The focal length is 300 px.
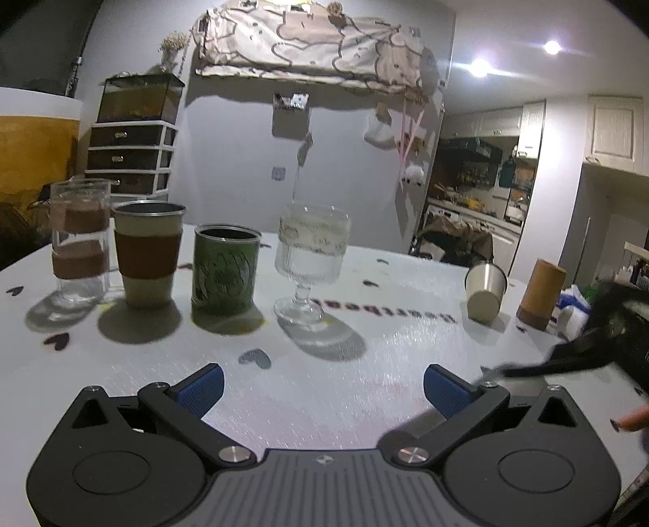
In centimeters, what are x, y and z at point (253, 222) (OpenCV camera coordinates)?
(-29.4, -30.7, 122.0)

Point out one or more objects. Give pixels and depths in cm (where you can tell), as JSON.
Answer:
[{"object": "stemmed glass", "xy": [310, 259]}, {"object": "tabletop", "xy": [365, 389], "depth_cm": 24.1}]

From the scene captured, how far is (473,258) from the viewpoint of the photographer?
4.452 ft

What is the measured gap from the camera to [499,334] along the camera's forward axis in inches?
15.68

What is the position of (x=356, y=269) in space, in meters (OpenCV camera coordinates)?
(0.059, -0.048, 0.543)

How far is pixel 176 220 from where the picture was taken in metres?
0.263

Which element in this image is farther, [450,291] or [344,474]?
[450,291]

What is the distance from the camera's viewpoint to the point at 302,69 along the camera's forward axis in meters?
0.943

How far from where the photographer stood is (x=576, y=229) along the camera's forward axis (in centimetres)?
134.9

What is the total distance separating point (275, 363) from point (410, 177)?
117.0cm

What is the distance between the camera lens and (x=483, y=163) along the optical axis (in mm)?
2748

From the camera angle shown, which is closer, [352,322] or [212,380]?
[212,380]

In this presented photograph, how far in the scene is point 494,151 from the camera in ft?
8.082

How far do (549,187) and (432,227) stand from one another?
109.4 cm

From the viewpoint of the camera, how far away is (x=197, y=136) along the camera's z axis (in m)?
1.030

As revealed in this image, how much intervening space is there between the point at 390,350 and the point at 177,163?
3.871 feet

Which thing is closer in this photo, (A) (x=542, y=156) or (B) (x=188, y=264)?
(B) (x=188, y=264)

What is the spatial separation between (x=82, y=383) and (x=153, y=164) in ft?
3.205
